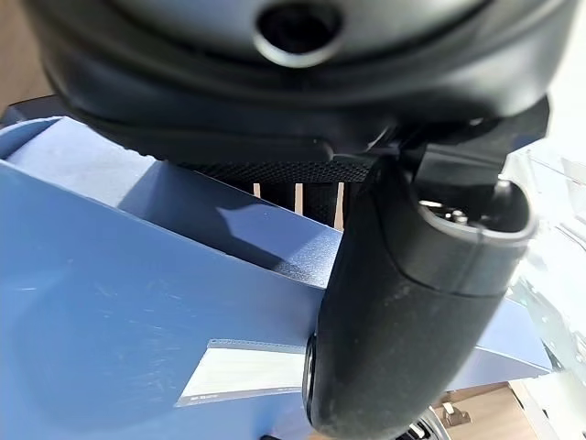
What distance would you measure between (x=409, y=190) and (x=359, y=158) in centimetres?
1.7

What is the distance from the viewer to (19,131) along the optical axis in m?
0.079

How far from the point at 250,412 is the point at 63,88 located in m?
0.158

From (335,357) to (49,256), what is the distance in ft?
0.288

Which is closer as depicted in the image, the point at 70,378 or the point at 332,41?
the point at 332,41

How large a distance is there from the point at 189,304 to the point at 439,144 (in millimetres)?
81

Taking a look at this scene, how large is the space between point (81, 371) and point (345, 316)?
4.07 inches

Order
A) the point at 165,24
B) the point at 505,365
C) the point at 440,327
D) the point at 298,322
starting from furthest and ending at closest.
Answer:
1. the point at 505,365
2. the point at 298,322
3. the point at 440,327
4. the point at 165,24

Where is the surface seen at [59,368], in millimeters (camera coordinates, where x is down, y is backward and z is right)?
(52, -103, -92)

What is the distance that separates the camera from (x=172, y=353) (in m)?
0.099

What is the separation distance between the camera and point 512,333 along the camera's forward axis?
0.483 feet

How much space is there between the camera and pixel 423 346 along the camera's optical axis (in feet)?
0.222

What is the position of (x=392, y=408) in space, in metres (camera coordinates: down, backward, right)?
(0.052, -0.081, 0.025)

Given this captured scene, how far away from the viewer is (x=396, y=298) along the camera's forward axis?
0.206ft

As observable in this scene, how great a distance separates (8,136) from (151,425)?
130 millimetres

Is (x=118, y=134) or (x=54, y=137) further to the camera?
(x=54, y=137)

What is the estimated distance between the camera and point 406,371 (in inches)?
2.88

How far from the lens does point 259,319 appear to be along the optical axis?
91mm

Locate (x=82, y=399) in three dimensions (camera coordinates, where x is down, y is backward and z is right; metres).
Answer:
(0.068, -0.111, -0.090)

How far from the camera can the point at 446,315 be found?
6.1cm

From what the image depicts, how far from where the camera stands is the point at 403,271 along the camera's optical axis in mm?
59

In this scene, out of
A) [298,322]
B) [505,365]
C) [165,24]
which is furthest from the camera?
[505,365]

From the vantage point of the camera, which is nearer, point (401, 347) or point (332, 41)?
point (332, 41)
